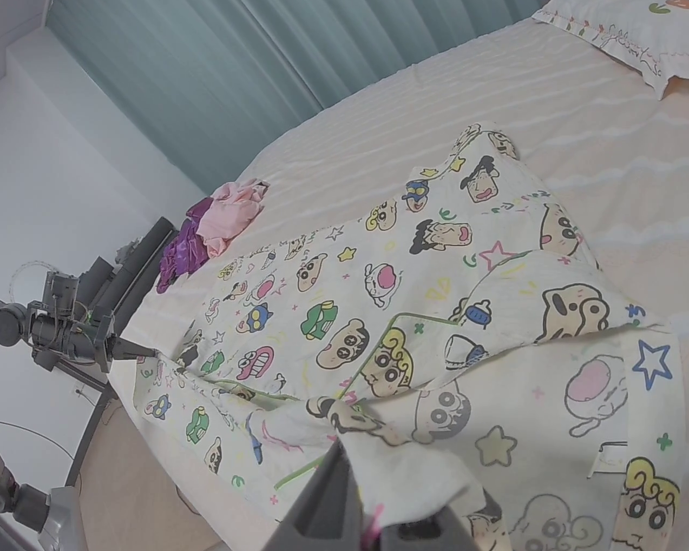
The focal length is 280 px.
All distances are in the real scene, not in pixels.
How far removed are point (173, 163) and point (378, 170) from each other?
2.720 m

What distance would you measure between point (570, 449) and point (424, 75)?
965 millimetres

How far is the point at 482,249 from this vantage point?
20.0 centimetres

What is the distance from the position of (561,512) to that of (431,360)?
119 mm

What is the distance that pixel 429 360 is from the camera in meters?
0.181

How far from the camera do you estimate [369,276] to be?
284 mm

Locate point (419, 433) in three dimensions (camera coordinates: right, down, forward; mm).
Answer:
(47, 101, 160)

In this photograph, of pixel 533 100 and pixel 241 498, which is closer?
pixel 241 498

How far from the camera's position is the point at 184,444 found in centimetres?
28.1

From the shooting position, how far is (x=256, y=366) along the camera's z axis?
29.7cm

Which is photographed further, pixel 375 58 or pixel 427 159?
pixel 375 58

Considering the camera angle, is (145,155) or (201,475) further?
(145,155)

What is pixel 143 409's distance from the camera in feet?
1.278

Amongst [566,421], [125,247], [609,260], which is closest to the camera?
[566,421]

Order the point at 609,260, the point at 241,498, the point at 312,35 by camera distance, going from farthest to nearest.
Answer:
1. the point at 312,35
2. the point at 241,498
3. the point at 609,260

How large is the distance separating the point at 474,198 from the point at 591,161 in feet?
0.419

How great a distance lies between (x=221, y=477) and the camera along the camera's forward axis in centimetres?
21.7

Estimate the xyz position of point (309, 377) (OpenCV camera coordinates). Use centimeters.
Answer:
(-3.2, 9.0, 23.8)

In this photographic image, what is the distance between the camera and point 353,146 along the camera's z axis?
1.996 ft

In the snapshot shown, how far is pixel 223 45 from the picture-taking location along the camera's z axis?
134.7 centimetres

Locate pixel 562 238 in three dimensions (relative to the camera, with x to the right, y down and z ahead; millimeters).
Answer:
(152, -27, 162)

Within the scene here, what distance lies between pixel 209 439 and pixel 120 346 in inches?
10.33

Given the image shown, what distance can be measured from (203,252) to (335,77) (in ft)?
4.185
